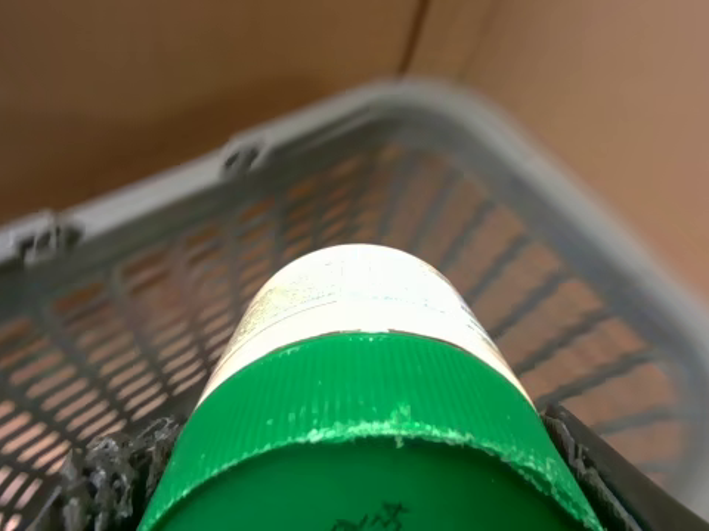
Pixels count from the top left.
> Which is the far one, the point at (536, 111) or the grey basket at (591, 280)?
point at (536, 111)
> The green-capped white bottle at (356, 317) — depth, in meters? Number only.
0.082
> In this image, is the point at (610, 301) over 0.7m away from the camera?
no
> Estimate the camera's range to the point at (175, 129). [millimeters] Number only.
404
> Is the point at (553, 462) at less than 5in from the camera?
yes
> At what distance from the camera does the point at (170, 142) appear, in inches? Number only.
16.2
